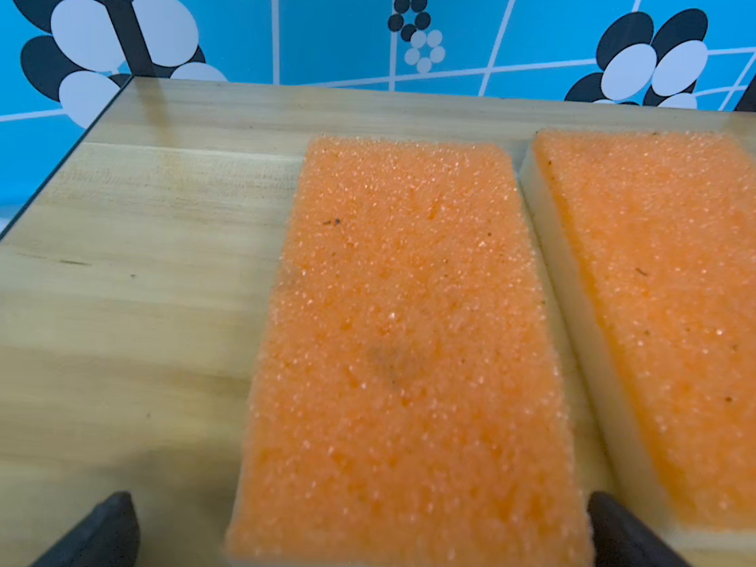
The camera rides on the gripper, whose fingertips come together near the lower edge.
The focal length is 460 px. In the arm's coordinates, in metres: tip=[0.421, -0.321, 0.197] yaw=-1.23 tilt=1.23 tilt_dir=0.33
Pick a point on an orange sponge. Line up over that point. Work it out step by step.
Orange sponge: pixel (410, 468)
Spot straight below the gripper: (352, 519)
Offset right in the image ≈ 0.011 m
Offset up in the image ≈ 0.005 m
Image right, in the arm's axes = (cos(yaw), sin(yaw)) = (cos(-1.23), sin(-1.23)) = (0.334, -0.942)
Image up, in the arm's axes = (-sin(yaw), cos(yaw)) = (0.942, 0.334)
Move = offset right · image right + offset up · image up = 0.011 · (0.334, -0.942) + 0.005 · (0.942, 0.334) = (0.008, -0.009) m
Goal = tip + move = (0.421, -0.321) + (0.008, -0.009) = (0.429, -0.330) m
Length of the move = √(0.008² + (-0.009)²) = 0.012 m
Lined up before the move (within 0.02 m)? 0.012 < 0.02, so yes
